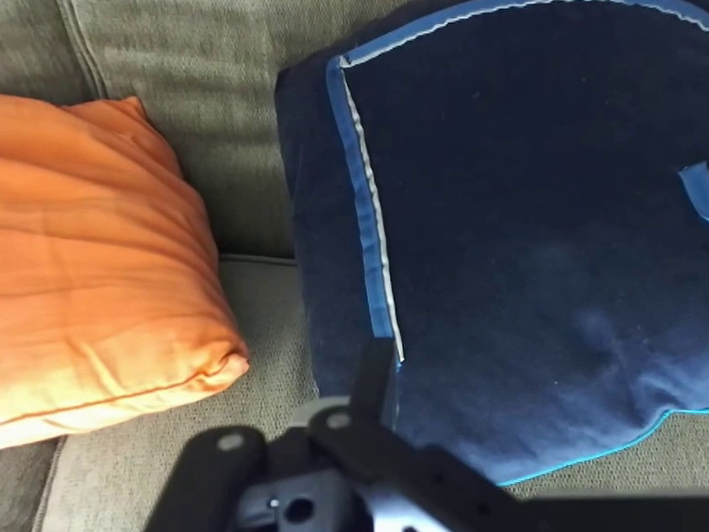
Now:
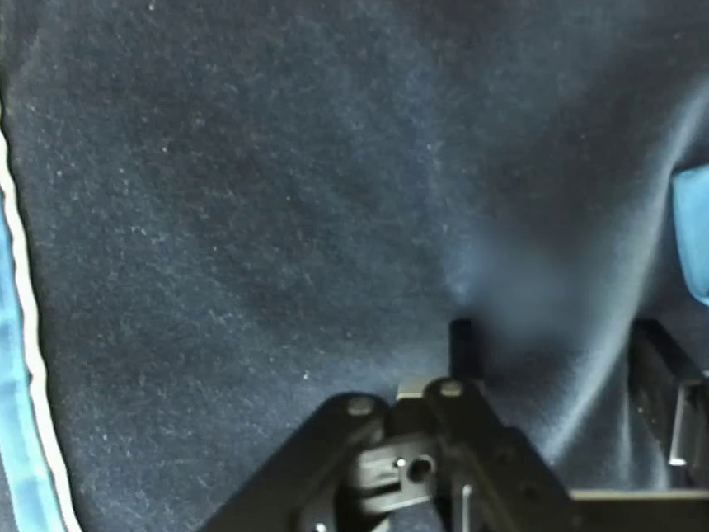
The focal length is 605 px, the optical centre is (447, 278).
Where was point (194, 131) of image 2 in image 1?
[452, 164]
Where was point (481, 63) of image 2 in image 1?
[575, 132]
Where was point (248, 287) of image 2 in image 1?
[475, 227]
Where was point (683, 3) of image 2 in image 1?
[663, 105]
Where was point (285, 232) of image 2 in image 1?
[490, 204]
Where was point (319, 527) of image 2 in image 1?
on the gripper
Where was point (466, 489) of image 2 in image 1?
on the gripper
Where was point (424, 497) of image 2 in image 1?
on the gripper
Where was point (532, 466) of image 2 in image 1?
on the gripper
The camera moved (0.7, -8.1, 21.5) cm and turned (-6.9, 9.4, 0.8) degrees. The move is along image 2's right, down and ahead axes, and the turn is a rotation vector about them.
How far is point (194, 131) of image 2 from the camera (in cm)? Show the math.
Same point in image 1: (452, 164)
Lens distortion: small
Corrected for the turn = (452, 164) rotated by (6.9, -9.4, -0.8) degrees = (348, 85)
Disparity in x = 348 - 194 = 154 px
Pixels from centre = 348 - 447 = -99 px
Depth = (focal length * move right - pixels from centre * move ahead) / disparity = (605 * 0.7 - (-99) * 21.5) / 154 = (423.5 - (-2128.5)) / 154 = 2552 / 154 = 16.6 cm
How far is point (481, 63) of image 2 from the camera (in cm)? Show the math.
Same point in image 1: (575, 132)
Lens distortion: small
Corrected for the turn = (575, 132) rotated by (6.9, -9.4, -0.8) degrees = (474, 55)
Disparity in y = 55 - 63 = -8 px, too small to triangulate
Depth by eye: about 16.0 cm
